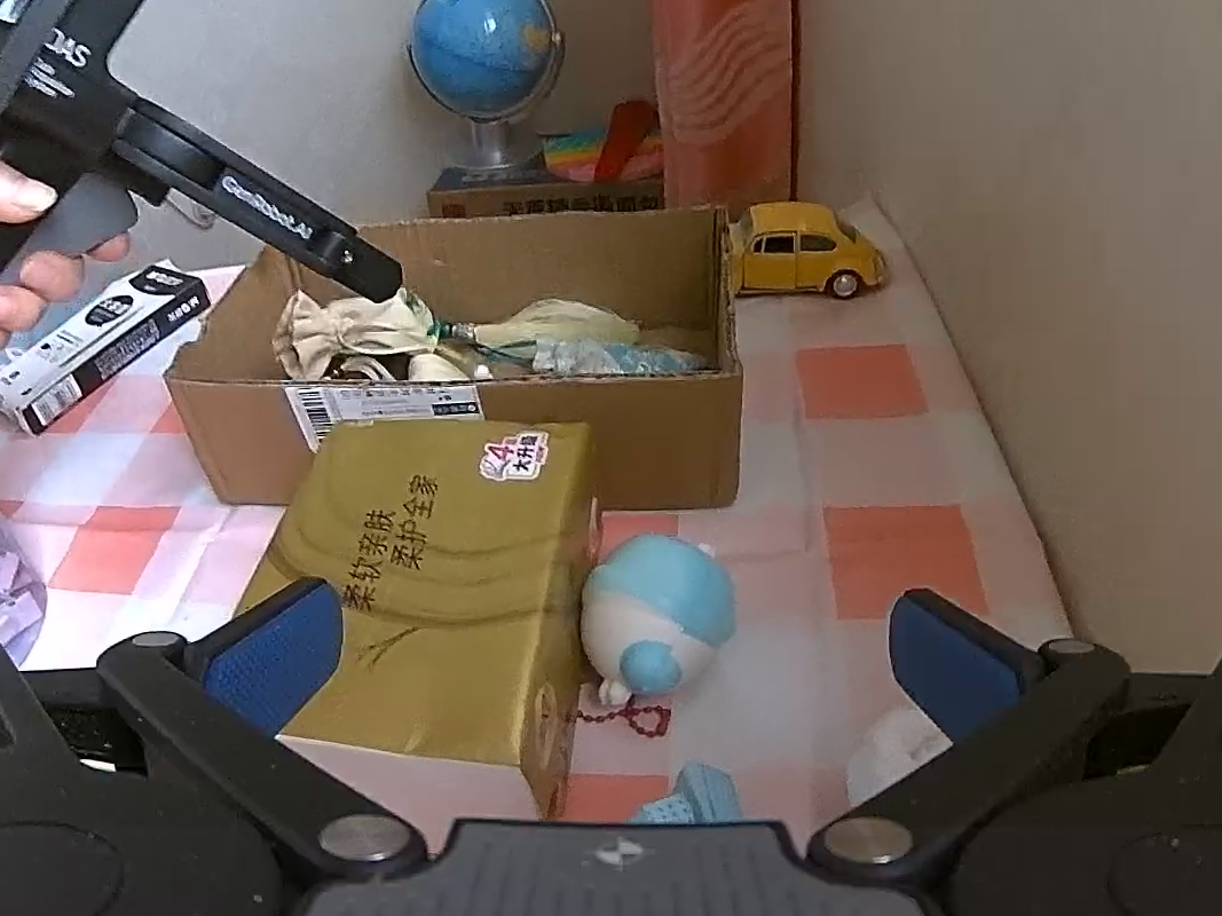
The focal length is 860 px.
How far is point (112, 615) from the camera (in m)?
0.298
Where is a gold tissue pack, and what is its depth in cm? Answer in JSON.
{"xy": [443, 571], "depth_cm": 22.9}
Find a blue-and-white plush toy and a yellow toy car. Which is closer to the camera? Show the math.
Blue-and-white plush toy: pixel (655, 617), depth ≈ 24.0 cm
Yellow toy car: pixel (804, 262), depth ≈ 44.6 cm
Comparison: 24.0 < 44.6
Closer to the camera: blue-and-white plush toy
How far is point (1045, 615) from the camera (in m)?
0.266
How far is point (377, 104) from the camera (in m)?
1.281
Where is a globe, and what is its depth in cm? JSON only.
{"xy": [483, 50], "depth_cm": 103.4}
